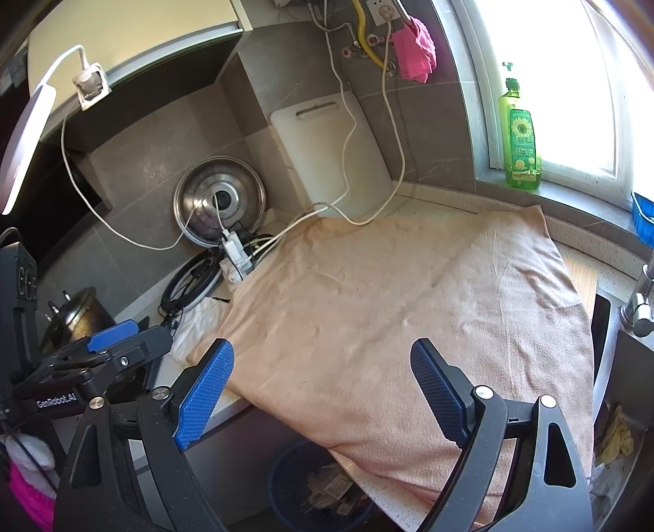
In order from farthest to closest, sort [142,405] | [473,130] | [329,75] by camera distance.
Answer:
[329,75], [473,130], [142,405]

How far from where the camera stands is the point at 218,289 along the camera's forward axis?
0.616 metres

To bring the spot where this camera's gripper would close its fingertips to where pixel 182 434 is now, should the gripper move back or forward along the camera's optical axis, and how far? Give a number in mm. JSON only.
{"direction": "back", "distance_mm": 69}

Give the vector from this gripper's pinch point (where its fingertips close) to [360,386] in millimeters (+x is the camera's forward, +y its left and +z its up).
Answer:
(158, -46, -104)

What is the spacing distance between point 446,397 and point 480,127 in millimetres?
643

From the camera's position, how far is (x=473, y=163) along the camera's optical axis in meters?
0.472

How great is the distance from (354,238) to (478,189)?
1.100ft

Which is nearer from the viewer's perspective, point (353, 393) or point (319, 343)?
point (353, 393)

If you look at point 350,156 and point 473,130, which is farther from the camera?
point 350,156

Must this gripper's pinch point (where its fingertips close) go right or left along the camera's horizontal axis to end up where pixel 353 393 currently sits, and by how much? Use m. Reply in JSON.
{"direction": "right", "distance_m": 0.037}

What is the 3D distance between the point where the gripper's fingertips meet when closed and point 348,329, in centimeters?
26.2

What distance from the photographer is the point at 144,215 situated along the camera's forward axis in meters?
0.634

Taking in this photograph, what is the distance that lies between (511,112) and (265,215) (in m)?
0.798

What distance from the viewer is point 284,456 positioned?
1.540 ft

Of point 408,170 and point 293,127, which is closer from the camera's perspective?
point 293,127

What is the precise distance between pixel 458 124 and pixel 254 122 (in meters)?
0.527

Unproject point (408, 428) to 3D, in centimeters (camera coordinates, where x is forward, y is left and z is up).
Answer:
(22.1, -9.1, -16.7)

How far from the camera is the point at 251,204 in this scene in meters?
0.780

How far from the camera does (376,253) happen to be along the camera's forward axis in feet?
1.690

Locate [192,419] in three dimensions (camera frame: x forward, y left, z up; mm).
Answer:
(70, 46, -52)

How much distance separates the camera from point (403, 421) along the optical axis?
0.751ft

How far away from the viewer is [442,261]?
1.397 feet

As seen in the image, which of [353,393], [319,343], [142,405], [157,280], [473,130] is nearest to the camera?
[142,405]

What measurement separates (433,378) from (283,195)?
72.8 centimetres

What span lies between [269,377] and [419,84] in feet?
2.220

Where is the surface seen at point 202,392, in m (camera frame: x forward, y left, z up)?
(0.082, 0.047, -0.047)

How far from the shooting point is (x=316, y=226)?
0.646 m
